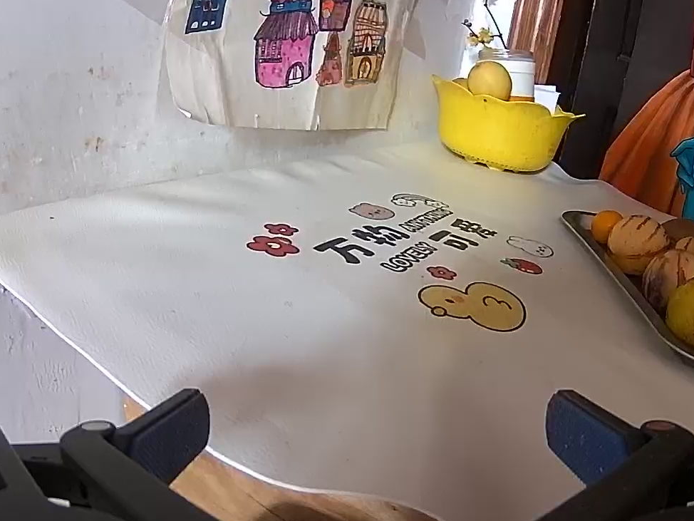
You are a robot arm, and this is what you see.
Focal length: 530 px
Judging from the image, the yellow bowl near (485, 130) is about 16.8 centimetres long.
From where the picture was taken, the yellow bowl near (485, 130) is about 65.5 centimetres away.
